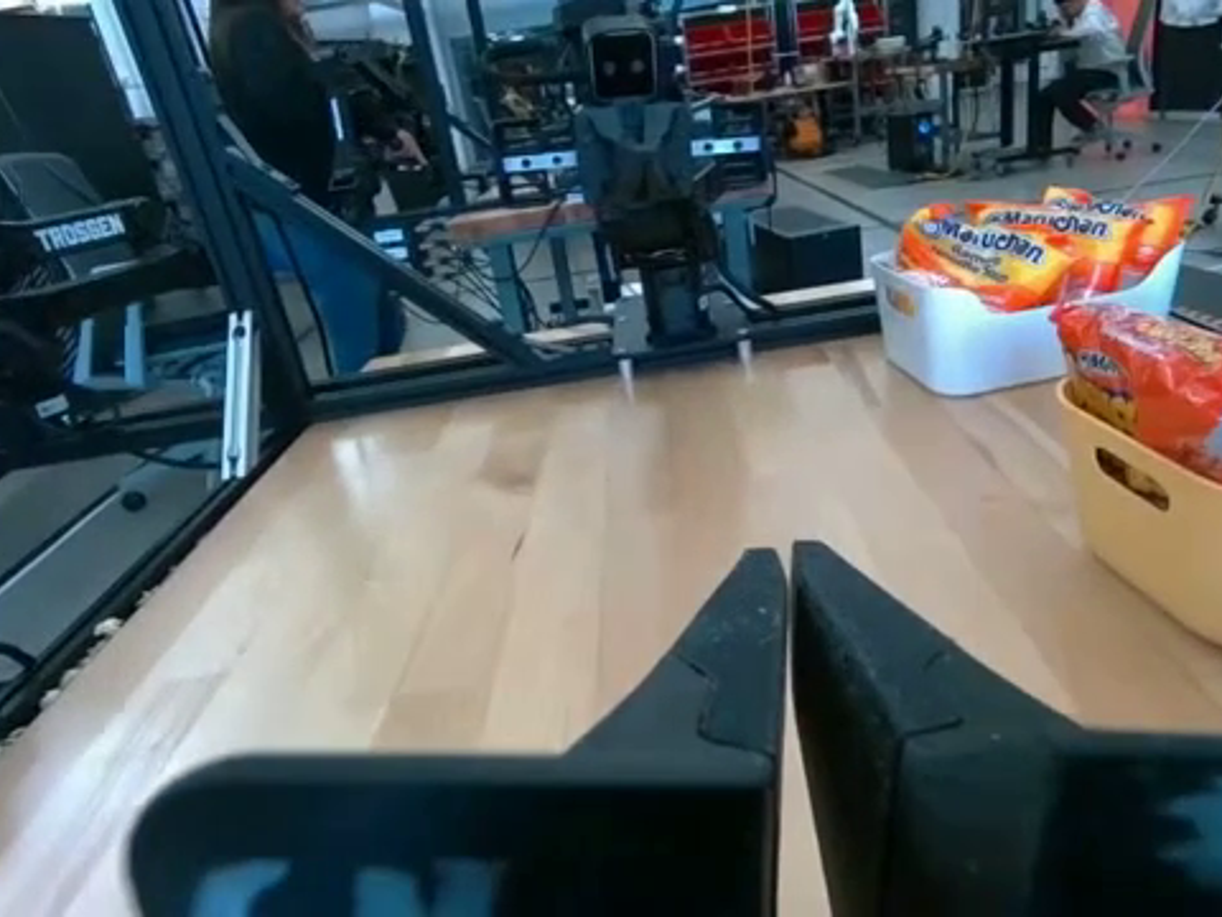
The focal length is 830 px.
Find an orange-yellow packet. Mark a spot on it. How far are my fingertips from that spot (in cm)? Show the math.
Where the fingertips would meet: pixel (774, 597), depth ≈ 10.9 cm
Orange-yellow packet: pixel (996, 263), depth ≈ 57.1 cm
Forward = object depth - fingertip depth = 57.1 - 10.9 = 46.2 cm
Right of the fingertips ≈ 19.9 cm
Down from the fingertips ≈ -15.2 cm
Total distance = √(forward² + right² + down²) = √(46.2² + 19.9² + (-15.2)²) = 52.5 cm
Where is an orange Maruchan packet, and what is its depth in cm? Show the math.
Pixel: (1179, 383)
Opposite edges: (1164, 453), (1201, 328)
Size in pixels = √((1201 - 1164)² + (453 - 328)²) = 130 px
Real size ≈ 4.9 cm
Distance from the camera = focal length × real size / size in pixels = 830 × 4.9 / 130 = 31.3 cm
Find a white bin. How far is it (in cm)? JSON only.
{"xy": [968, 347], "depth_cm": 56.9}
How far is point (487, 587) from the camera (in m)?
0.450
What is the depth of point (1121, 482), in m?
0.352
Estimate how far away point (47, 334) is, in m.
0.757
